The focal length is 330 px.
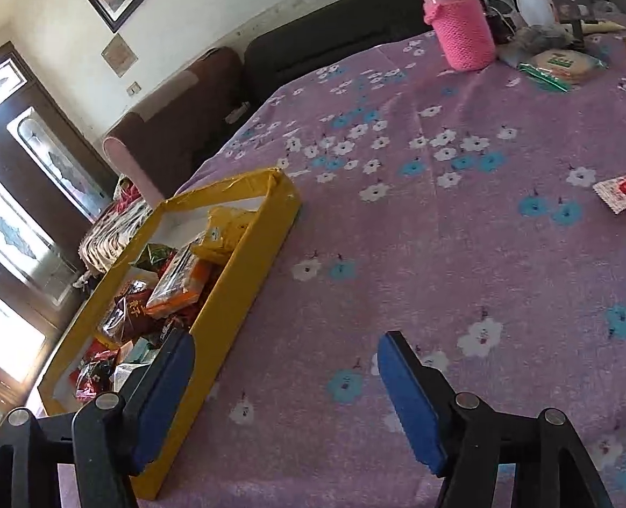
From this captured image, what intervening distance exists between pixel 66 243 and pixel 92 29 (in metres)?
1.953

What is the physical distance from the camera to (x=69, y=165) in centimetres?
252.2

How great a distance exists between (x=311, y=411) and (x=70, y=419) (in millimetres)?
139

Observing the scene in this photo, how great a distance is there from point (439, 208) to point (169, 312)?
0.792ft

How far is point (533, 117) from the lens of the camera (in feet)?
0.806

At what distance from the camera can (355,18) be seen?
1204mm

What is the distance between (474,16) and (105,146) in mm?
1448

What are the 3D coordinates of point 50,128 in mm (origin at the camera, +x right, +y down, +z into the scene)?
(-2538, -1248, 2319)

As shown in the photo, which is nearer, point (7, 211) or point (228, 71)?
point (228, 71)

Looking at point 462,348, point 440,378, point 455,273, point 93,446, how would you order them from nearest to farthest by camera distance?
point 93,446, point 440,378, point 462,348, point 455,273

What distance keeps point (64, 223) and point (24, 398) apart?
1.751 metres

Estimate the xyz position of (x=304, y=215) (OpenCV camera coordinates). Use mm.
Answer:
(-8, -37, 316)

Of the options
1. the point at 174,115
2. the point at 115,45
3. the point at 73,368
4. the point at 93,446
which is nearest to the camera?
the point at 93,446

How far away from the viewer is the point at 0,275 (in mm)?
1903

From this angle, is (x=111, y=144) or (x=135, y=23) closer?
(x=111, y=144)

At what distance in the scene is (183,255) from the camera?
0.318 metres

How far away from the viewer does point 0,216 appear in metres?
1.910

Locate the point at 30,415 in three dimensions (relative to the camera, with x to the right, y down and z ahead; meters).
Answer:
(-0.070, 0.042, 0.053)

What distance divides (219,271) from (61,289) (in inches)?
124.48

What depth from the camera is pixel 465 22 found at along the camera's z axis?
310 millimetres

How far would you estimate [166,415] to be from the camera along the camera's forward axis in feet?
0.257

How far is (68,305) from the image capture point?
2.469 metres

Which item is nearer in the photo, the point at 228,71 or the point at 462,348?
the point at 462,348
